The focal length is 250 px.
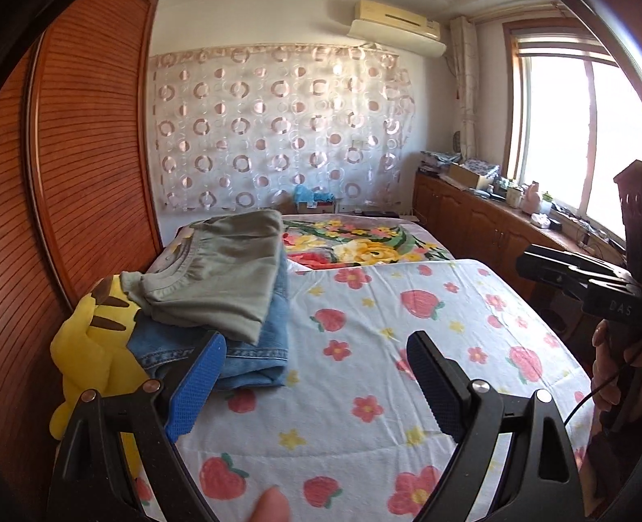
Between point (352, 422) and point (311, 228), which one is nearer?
point (352, 422)

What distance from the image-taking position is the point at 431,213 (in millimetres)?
1881

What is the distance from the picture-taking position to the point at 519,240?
1.081 m

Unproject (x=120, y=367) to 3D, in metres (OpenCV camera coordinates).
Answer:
(-0.372, 0.195, 0.324)

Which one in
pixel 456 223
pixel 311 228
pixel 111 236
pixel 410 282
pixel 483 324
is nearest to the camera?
pixel 483 324

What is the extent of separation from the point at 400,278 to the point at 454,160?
5.795 ft

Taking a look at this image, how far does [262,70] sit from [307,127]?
57.7cm

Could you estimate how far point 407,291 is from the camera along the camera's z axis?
1.383ft

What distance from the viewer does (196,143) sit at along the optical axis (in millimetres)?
1567

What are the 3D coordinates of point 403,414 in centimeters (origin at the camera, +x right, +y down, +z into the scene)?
(9.1, 16.6, 22.7)

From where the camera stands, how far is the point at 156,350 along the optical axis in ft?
0.557

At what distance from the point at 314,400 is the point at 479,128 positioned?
226.6 centimetres

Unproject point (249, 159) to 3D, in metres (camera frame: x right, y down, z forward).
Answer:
(-0.528, -0.765, 1.727)

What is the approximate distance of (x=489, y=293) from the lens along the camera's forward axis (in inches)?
16.45

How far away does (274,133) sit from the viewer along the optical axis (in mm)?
1674

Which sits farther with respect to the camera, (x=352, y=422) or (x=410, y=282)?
(x=410, y=282)

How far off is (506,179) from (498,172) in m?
0.094

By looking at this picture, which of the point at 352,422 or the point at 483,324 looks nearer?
the point at 352,422

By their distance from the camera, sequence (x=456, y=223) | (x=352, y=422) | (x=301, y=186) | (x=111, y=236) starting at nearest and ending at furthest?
1. (x=352, y=422)
2. (x=111, y=236)
3. (x=456, y=223)
4. (x=301, y=186)

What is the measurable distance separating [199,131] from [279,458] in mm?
1970

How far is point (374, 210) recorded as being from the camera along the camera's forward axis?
208.4cm

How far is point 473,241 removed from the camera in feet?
4.789

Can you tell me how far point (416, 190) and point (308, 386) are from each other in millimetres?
2111
